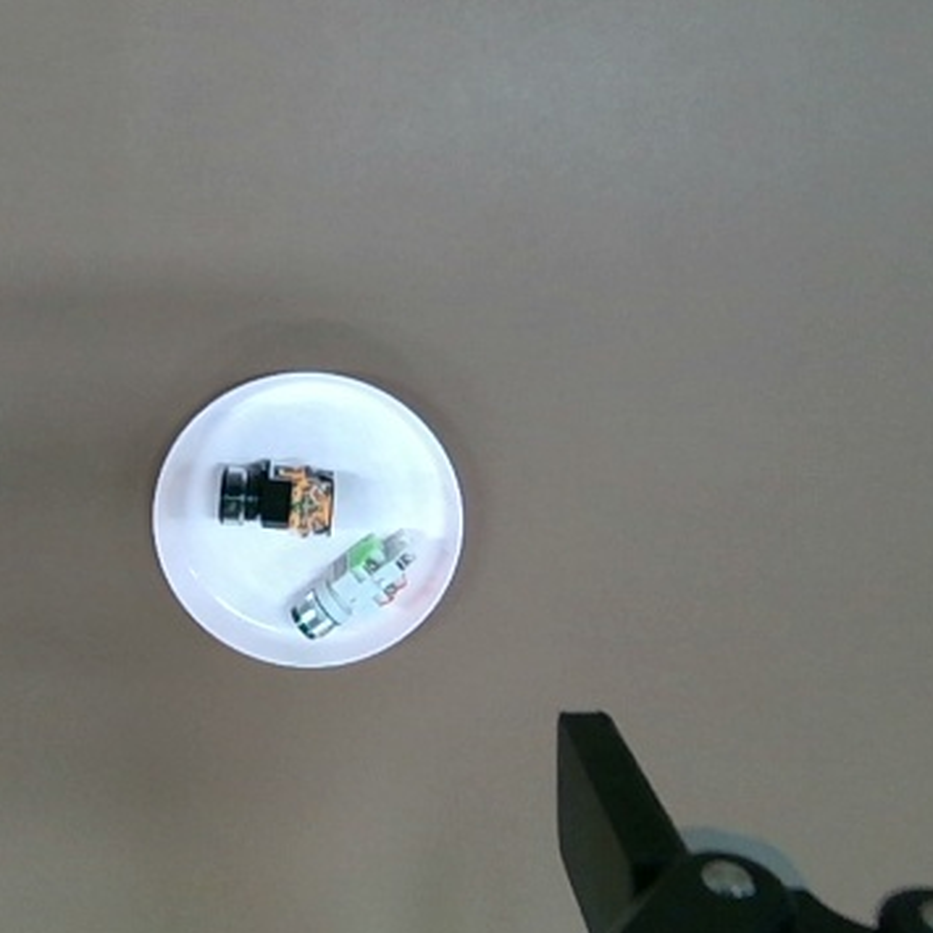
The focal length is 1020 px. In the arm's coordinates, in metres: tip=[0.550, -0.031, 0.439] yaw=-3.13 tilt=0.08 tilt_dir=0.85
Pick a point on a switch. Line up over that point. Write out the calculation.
Switch: at (274, 495)
Spot straight below the gripper: (338, 335)
Offset right in the image ~ -0.037 m
Offset up in the image ~ -0.092 m
Image right, in the arm's axes = (cos(yaw), sin(yaw)) = (cos(-3.13), sin(-3.13)) = (-1.000, -0.012)
Image up, in the arm's axes = (-sin(yaw), cos(yaw)) = (0.012, -1.000)
Move = offset right * image right + offset up * image up = -0.037 * (-1.000, -0.012) + (-0.092) * (0.012, -1.000) = (0.036, 0.092) m
Goal = tip + move = (0.550, -0.031) + (0.036, 0.092) = (0.586, 0.061) m
Length of the move = sqrt(0.036**2 + 0.092**2) = 0.099 m
Lined up before the move (within 0.02 m)? 0.099 >= 0.02, so no
